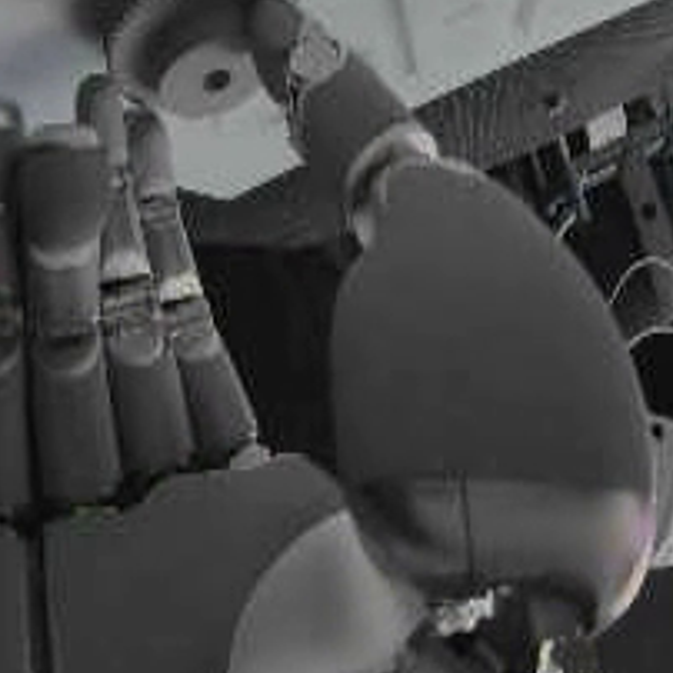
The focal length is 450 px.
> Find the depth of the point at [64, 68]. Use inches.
4.8
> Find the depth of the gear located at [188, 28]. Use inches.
4.0
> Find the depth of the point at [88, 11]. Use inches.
4.1
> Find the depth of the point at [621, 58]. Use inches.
13.4
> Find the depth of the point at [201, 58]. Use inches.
4.4
